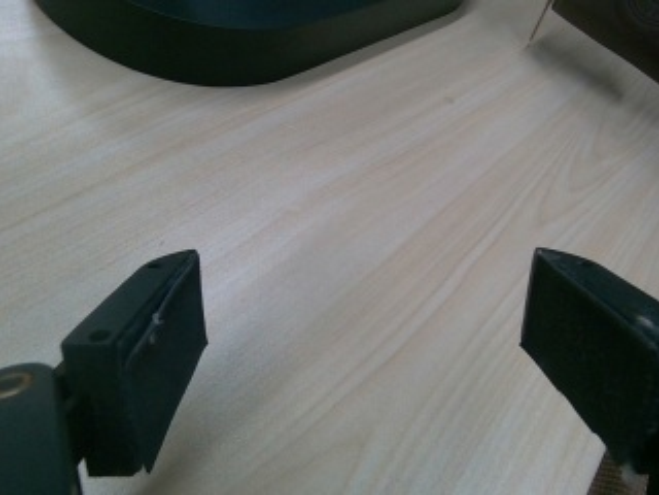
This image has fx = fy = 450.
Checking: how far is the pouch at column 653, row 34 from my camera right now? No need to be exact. About 26 centimeters
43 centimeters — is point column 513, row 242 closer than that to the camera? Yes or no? Yes
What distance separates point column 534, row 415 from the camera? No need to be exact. About 17 centimeters
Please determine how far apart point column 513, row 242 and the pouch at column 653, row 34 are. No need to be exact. About 17 centimeters
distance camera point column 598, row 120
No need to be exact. About 29 centimeters
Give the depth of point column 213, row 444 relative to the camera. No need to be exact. About 13 centimeters
